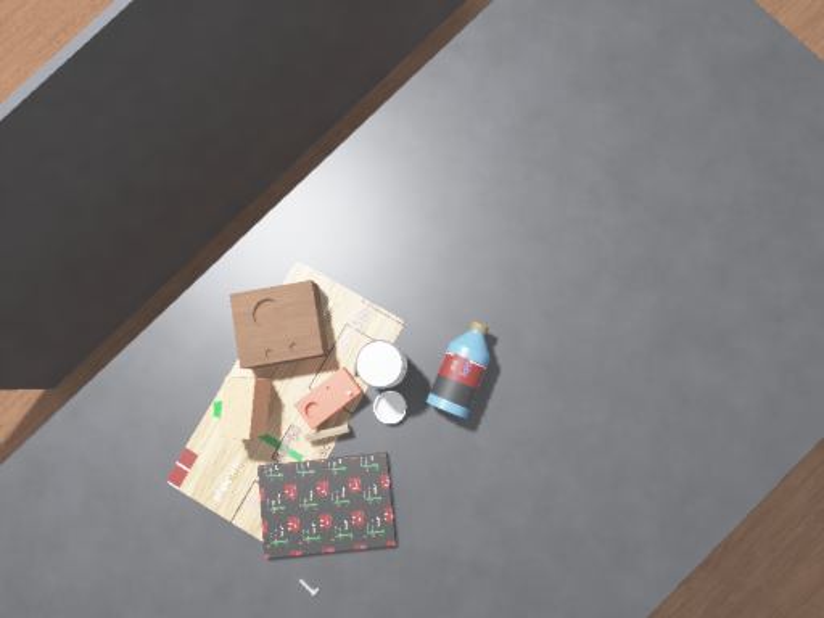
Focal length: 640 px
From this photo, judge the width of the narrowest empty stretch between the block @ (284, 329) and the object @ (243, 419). Roughly 0.013 metres
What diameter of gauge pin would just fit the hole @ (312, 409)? Roughly 0.025 metres
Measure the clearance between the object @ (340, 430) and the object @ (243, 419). Roughly 0.068 metres
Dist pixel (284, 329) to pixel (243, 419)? Roughly 0.153 metres
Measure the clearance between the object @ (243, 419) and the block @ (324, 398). Roughly 0.050 metres
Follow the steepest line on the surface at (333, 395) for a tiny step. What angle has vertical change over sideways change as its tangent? Roughly 1°
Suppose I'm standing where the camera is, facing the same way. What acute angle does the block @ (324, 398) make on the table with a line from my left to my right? Roughly 38°
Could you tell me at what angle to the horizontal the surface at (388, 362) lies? Roughly 0°
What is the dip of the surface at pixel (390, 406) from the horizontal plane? Roughly 0°
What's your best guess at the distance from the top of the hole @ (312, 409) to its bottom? Roughly 0.010 metres
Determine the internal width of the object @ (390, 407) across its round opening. Roughly 0.049 metres
